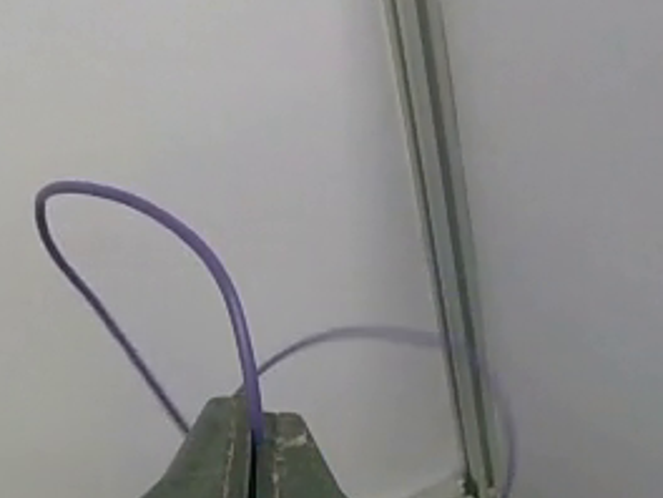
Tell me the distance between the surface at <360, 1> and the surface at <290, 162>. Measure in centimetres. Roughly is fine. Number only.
13

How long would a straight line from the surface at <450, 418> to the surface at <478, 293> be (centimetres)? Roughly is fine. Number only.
17

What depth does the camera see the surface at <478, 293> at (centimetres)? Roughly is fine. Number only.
85

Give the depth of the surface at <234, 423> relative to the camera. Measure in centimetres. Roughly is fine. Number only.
13

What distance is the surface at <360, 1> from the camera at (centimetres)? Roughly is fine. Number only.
73

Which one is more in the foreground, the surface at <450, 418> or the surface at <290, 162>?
surface at <290, 162>

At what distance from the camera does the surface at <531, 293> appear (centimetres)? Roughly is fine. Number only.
77

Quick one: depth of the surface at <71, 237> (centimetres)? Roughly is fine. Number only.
70

